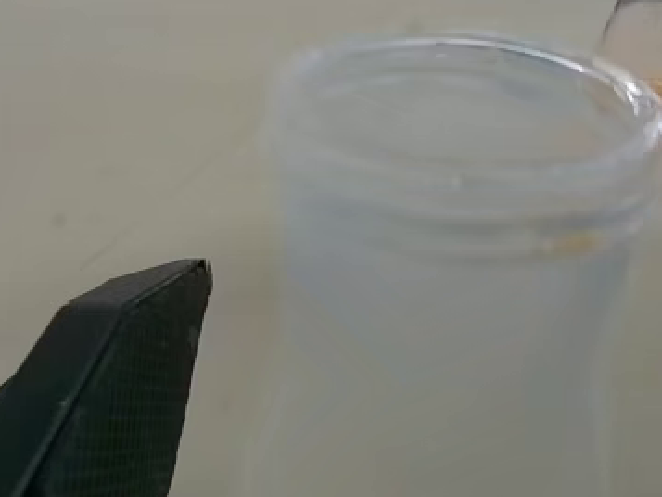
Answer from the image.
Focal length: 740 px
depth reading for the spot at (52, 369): 7cm
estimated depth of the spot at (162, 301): 9cm
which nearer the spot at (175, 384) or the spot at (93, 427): The spot at (93, 427)
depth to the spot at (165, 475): 8cm
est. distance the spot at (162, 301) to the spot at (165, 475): 2cm
